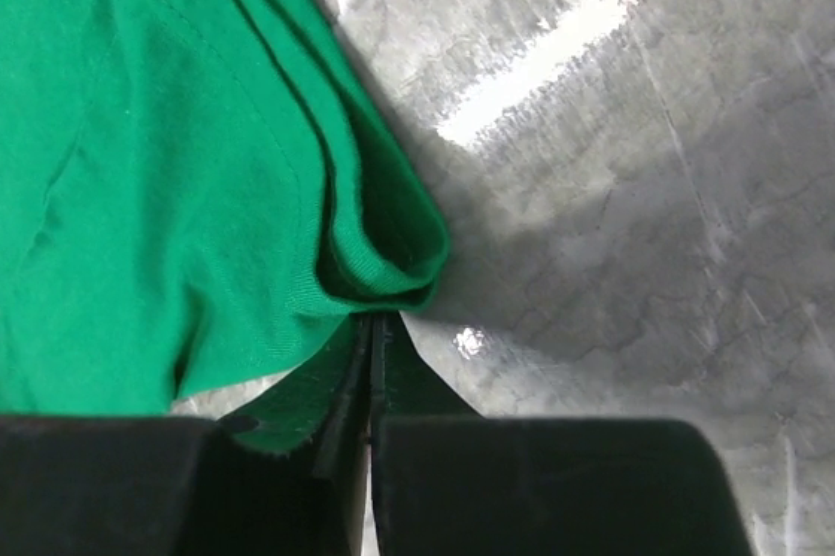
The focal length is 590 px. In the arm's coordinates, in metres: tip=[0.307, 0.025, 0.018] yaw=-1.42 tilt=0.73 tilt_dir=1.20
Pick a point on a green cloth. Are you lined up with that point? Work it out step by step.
Green cloth: at (161, 184)
Spot straight below the gripper: (391, 305)
Gap right in the image ≈ -0.076 m
Gap up in the image ≈ 0.020 m
Image right, in the arm's axes = (cos(yaw), sin(yaw)) = (cos(-1.42), sin(-1.42)) = (0.150, -0.989)
Image up, in the arm's axes = (-sin(yaw), cos(yaw)) = (0.989, 0.150)
Move = gap right × image right + gap up × image up = -0.076 × (0.150, -0.989) + 0.020 × (0.989, 0.150) = (0.008, 0.078) m
Target = tip + move = (0.307, 0.025) + (0.008, 0.078) = (0.315, 0.103) m
Length of the move = √(0.008² + 0.078²) = 0.078 m
Lined up (within 0.02 m)? 0.078 ≥ 0.02, so no
